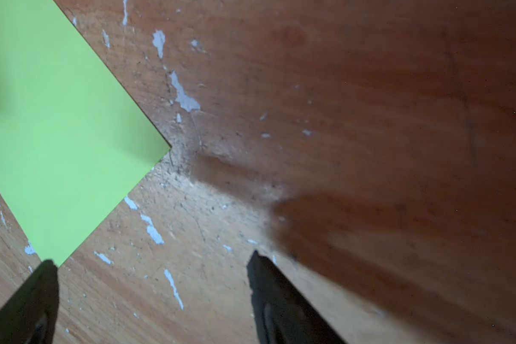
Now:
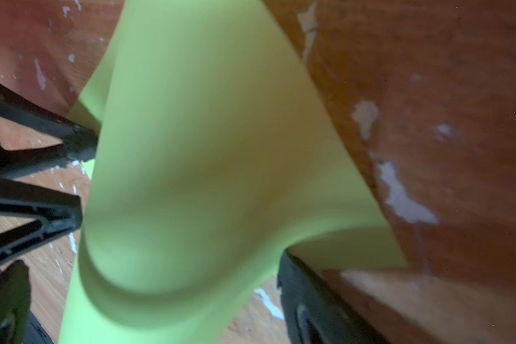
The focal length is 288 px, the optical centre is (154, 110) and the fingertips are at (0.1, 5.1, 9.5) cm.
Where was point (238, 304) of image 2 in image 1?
[107, 205]
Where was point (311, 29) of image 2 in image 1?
out of view
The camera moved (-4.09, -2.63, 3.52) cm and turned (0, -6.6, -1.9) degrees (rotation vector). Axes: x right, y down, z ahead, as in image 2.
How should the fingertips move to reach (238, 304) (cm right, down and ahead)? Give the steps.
Same point in image 1: (107, 205)
Lens distortion: small
Corrected for the turn = (107, 205) rotated by (0, 6.6, 1.9) degrees = (138, 203)
Parallax in y = 203 − 304 = -101 px
Pixels from centre = 203 − 110 = 93 px
Depth = (focal length × move down − pixels from centre × move ahead) / parallax = (288 × (-2.63) − 93 × 3.52) / (-101) = (-757.44 − 327.36) / (-101) = -1084.8 / (-101) = 10.7 cm
Right of the camera ≈ 3.1 cm
Down from the camera ≈ 6.8 cm
Offset = (right, down, depth) − fingertips = (3.1, 6.8, 10.7) − (0.1, 5.1, 9.5) = (3.0, 1.7, 1.2) cm
Between the fingers? no
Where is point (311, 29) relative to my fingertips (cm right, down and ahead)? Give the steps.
Same point in image 1: out of view, so can't triangulate
Depth ≈ 8.1 cm
Right of the camera ≈ 4.4 cm
Down from the camera ≈ -2.1 cm
Offset = (right, down, depth) − fingertips = (4.4, -2.1, 8.1) − (0.1, 5.1, 9.5) = (4.3, -7.2, -1.4) cm
Between the fingers? no
